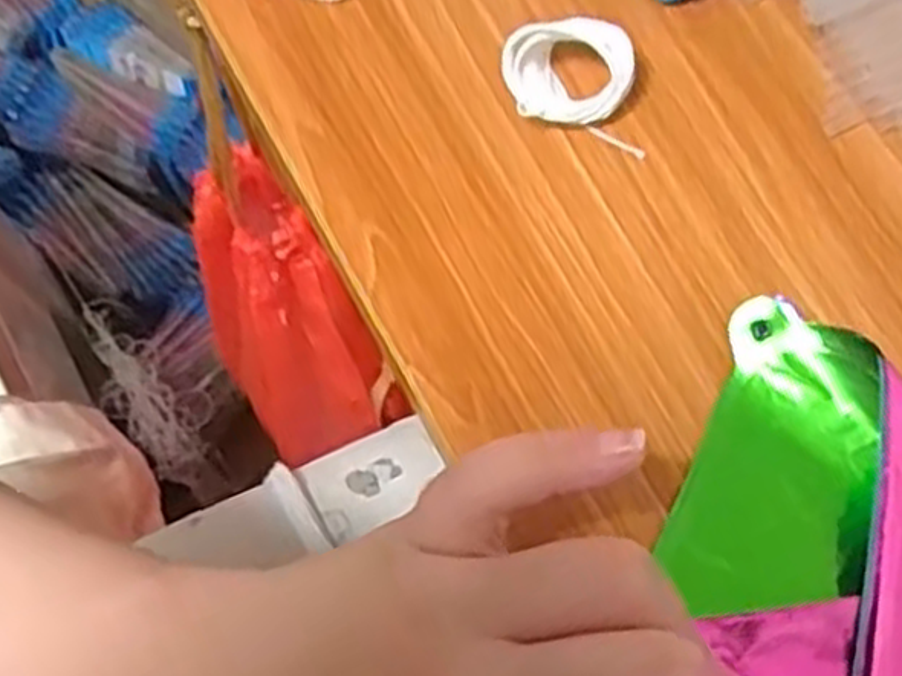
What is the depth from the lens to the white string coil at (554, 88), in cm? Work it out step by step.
Opposite edges: (502, 80), (639, 80)
Actual size across the view: about 3.6 cm
Size in pixels = 639 - 502 = 137 px
Focal length: about 1070 px
Distance from the camera = focal length * actual size / size in pixels = 1070 * 3.6 / 137 = 28.1 cm
